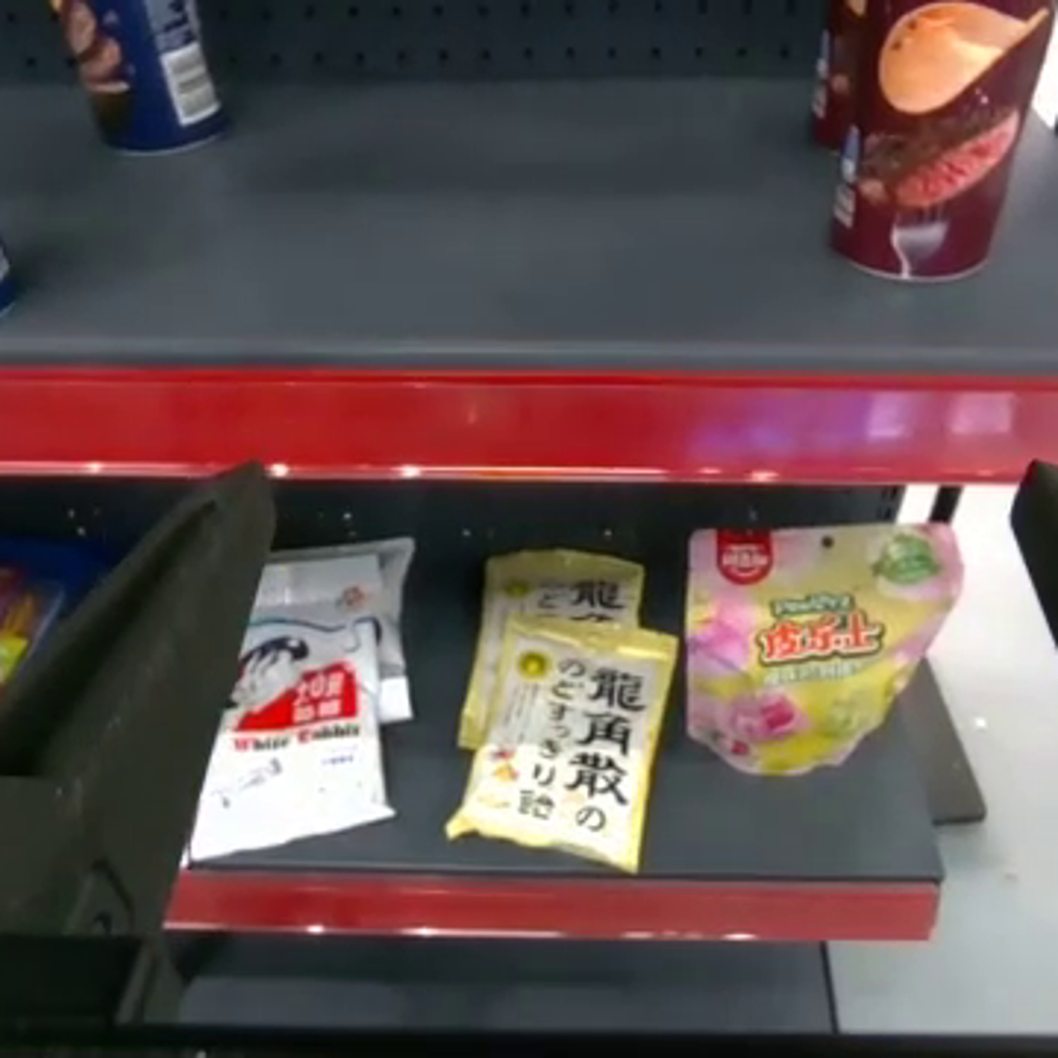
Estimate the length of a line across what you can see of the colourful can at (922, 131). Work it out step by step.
Actual span ≈ 6.0 cm
Edges: (852, 121), (1015, 146)
Apparent span = sqrt((1015 - 852)^2 + (146 - 121)^2) = 165 px
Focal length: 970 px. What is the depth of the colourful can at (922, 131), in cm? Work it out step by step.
Distance from the camera = focal length * actual span / apparent span = 970 * 6.0 / 165 = 35.3 cm
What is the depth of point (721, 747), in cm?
72.2
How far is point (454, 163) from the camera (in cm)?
48.6
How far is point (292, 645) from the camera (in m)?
0.734
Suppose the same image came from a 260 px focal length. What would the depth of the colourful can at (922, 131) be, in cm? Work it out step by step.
Distance from the camera = focal length * actual span / apparent span = 260 * 6.0 / 165 = 9.5 cm
